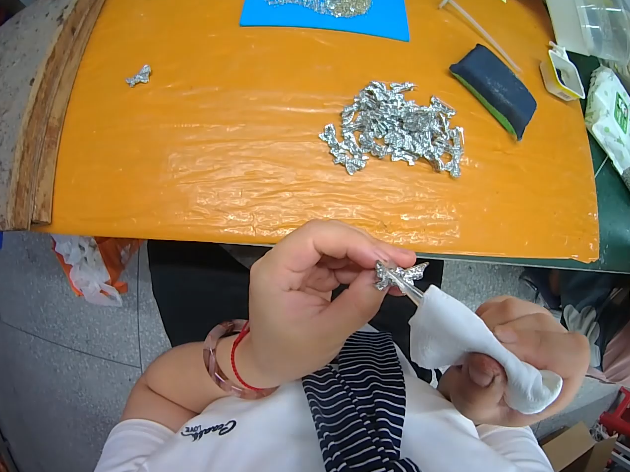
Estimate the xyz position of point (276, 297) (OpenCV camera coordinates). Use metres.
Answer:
(-0.019, 0.030, 0.148)

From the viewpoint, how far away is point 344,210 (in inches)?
11.36

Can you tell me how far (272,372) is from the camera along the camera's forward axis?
0.175m

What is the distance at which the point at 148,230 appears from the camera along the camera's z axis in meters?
0.271

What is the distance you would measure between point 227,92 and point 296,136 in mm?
89

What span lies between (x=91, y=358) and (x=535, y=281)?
1.914 m

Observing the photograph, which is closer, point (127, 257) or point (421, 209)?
point (421, 209)

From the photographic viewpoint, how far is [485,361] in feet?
0.288

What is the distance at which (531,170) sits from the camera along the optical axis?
30.4cm

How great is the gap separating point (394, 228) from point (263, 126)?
0.163m

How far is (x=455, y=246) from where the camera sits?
296mm

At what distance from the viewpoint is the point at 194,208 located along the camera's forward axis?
0.277m

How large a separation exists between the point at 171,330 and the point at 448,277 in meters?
0.968

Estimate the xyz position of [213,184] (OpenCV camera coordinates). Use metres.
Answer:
(-0.097, -0.050, 0.280)

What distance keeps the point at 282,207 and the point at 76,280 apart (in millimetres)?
683

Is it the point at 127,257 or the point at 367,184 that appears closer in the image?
the point at 367,184

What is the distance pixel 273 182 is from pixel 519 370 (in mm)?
251

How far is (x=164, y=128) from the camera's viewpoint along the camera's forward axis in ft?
0.907

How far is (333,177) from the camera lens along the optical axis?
0.289 metres

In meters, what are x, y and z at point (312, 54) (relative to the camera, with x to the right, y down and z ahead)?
(-0.003, -0.200, 0.292)
